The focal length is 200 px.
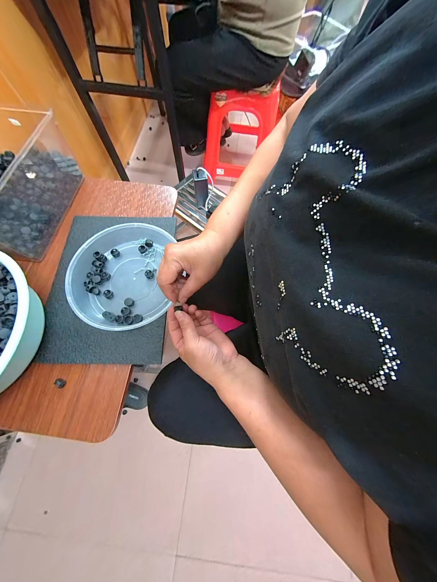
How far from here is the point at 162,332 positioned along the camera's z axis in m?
0.39

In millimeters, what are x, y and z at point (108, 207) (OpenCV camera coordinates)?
(-292, -222, 522)

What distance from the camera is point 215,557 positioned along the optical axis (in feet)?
2.17

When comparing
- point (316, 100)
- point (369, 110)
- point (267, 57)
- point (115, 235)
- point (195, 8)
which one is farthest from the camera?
point (195, 8)

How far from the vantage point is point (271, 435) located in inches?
9.06

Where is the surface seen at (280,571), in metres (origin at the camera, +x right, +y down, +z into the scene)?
(0.210, 0.947, 0.660)

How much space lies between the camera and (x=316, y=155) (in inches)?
6.31

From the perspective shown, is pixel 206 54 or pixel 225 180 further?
pixel 225 180

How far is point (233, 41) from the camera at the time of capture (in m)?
0.74

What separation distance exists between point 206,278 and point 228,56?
1028mm

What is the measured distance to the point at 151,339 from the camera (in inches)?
15.02

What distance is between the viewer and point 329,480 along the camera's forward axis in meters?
0.20

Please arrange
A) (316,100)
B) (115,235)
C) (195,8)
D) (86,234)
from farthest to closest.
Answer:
(195,8) → (86,234) → (115,235) → (316,100)

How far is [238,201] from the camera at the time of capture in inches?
11.51

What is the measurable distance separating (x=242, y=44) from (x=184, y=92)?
0.27m

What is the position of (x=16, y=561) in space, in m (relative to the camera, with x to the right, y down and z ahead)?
(-0.788, 1.057, 0.764)

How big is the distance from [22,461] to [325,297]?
4.733 feet

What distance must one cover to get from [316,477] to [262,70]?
1.25 meters

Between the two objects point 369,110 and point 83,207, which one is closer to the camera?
point 369,110

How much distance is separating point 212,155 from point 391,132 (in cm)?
116.1

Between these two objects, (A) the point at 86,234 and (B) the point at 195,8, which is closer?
(A) the point at 86,234

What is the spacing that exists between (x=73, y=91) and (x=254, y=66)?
89.0 centimetres

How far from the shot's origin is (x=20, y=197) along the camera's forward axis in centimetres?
46.6
